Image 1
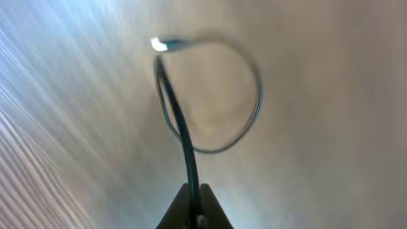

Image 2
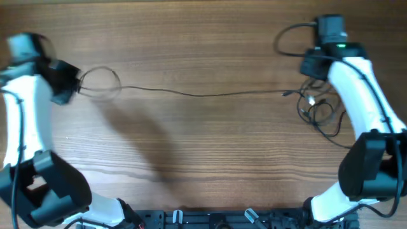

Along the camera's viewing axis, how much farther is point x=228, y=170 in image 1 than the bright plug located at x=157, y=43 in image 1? Seen from the camera, point x=228, y=170 in image 1 lies further off than the bright plug located at x=157, y=43 in image 1 by about 61 millimetres.
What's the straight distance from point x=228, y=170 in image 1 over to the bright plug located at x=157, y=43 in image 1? Going straight from point x=228, y=170 in image 1 to the bright plug located at x=157, y=43 in image 1 covers 170 millimetres.
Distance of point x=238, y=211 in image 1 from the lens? The estimated depth of point x=238, y=211 in image 1 from the camera is 300 millimetres.
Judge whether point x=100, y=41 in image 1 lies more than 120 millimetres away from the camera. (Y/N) Y.
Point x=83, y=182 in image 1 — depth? The camera's distance to point x=83, y=182 in image 1 comes out to 224 millimetres.
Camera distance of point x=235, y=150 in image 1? The depth of point x=235, y=150 in image 1 is 276 millimetres.
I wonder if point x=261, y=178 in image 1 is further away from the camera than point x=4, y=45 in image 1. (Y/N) Y.
